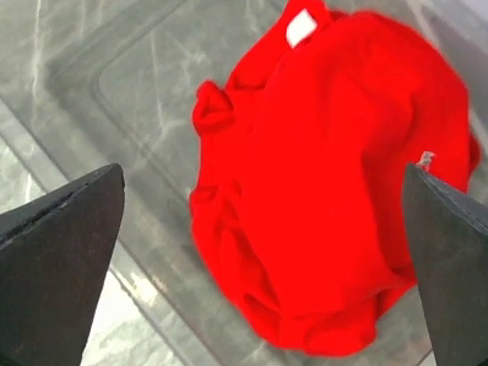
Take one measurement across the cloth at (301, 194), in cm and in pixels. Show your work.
True size ≈ 24.7 cm
Endpoints: (240, 309), (395, 22)
Size in pixels = sqrt((395 - 240)^2 + (309 - 22)^2) = 326 px
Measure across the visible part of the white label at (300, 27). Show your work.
True size ≈ 2.6 cm
Endpoints: (287, 40), (311, 17)
Size in pixels = sqrt((311 - 287)^2 + (40 - 17)^2) = 33 px
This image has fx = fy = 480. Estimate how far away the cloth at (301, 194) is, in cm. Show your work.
Depth = focal length * true size / size in pixels = 480 * 24.7 / 326 = 36.4 cm
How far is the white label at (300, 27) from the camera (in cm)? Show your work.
Depth = focal length * true size / size in pixels = 480 * 2.6 / 33 = 37.8 cm
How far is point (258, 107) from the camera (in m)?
0.374
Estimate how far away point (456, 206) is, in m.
0.107
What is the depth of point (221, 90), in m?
0.404
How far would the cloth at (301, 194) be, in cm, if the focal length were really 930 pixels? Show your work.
Depth = focal length * true size / size in pixels = 930 * 24.7 / 326 = 70.5 cm
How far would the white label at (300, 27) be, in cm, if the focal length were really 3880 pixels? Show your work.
Depth = focal length * true size / size in pixels = 3880 * 2.6 / 33 = 305.7 cm
